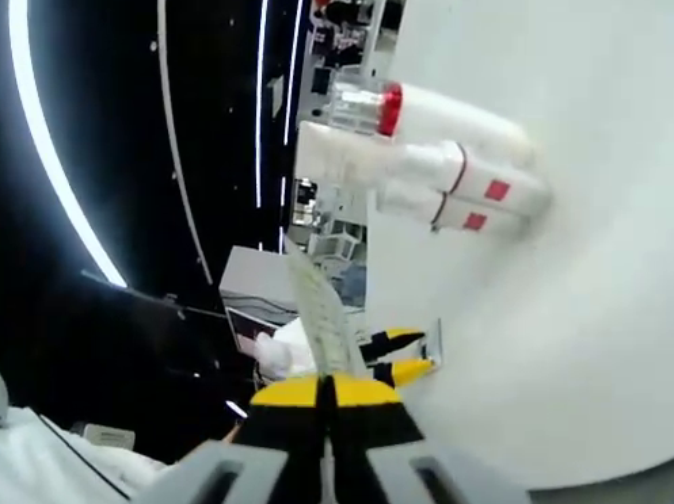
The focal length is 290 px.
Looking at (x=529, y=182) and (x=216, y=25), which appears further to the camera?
(x=216, y=25)

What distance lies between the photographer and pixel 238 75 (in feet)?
11.169

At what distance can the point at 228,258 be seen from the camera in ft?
16.362

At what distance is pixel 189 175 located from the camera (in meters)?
3.151

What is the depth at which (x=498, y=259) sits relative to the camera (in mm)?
219

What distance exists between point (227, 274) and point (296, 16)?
5045mm

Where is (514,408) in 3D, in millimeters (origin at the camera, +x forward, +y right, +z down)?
(151, 127, 111)

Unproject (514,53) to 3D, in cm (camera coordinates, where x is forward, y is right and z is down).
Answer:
(18.6, 17.7, -19.3)

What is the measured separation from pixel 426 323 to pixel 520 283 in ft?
0.588

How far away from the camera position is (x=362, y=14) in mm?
2499

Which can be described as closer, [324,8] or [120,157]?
[120,157]

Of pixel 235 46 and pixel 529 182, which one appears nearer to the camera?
pixel 529 182

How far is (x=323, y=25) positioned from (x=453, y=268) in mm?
4952

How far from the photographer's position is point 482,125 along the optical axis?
17.2 centimetres

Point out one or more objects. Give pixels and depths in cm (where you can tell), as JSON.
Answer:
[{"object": "bottles", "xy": [438, 170], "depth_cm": 15.5}, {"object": "thin pale sachet", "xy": [316, 305]}]

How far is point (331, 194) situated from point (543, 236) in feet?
10.246

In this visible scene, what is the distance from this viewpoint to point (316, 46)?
382.4 cm

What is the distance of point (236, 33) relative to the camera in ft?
9.440
